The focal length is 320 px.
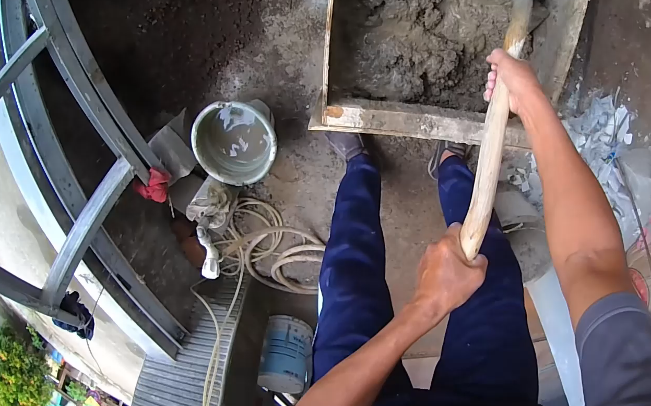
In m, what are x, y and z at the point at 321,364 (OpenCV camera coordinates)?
(-0.018, 0.274, 0.501)

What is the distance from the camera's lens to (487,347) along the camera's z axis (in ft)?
1.43

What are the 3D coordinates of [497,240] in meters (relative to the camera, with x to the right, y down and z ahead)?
(0.341, 0.076, 0.571)

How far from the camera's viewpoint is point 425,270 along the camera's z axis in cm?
40.4

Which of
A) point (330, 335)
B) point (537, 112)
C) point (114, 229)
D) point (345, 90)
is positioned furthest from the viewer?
point (114, 229)

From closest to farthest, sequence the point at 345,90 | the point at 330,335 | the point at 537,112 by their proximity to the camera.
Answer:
the point at 537,112 → the point at 330,335 → the point at 345,90

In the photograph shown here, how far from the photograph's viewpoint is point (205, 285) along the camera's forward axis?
1.30 m

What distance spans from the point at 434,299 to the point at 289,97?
2.342 ft

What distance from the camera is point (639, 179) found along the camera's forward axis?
63.9cm

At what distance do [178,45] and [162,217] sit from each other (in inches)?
25.40

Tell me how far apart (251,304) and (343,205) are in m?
0.77

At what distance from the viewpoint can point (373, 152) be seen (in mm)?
948

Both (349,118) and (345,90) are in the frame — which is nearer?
(349,118)

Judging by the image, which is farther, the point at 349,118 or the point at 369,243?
the point at 369,243

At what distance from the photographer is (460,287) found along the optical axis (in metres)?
0.36

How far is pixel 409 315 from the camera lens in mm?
369

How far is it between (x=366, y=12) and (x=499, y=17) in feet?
0.95

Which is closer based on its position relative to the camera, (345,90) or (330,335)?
(330,335)

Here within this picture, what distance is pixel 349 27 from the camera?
60.5 centimetres

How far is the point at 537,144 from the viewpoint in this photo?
362 millimetres

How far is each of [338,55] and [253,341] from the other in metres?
1.12

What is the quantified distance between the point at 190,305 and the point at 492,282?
1.18 meters

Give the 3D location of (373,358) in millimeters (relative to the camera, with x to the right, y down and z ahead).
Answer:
(52, 190, 356)
